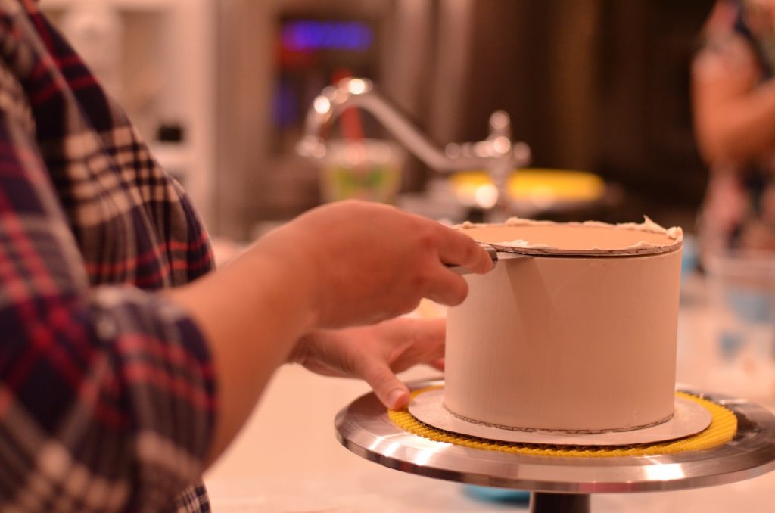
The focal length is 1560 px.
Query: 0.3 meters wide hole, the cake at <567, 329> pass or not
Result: Yes
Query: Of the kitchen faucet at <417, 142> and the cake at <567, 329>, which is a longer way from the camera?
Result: kitchen faucet
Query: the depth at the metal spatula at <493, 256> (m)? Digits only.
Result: 0.974
